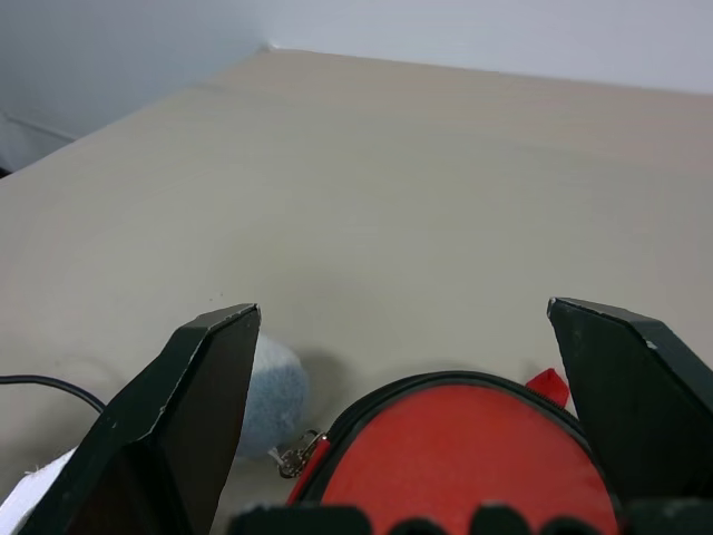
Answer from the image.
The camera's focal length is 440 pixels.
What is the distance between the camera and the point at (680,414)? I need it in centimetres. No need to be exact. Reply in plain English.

The range from the camera to the point at (680,414) is 6 centimetres.

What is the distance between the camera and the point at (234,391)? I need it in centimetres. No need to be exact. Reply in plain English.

The range from the camera to the point at (234,391) is 8 centimetres.

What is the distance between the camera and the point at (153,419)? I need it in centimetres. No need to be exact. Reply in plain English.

The range from the camera to the point at (153,419) is 6 centimetres.

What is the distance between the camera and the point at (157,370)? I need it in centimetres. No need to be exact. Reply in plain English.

The range from the camera to the point at (157,370) is 7 centimetres.

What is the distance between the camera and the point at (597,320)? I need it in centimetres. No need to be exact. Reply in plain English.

The range from the camera to the point at (597,320) is 8 centimetres.

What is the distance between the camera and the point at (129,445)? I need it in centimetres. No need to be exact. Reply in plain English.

The range from the camera to the point at (129,445) is 6 centimetres.

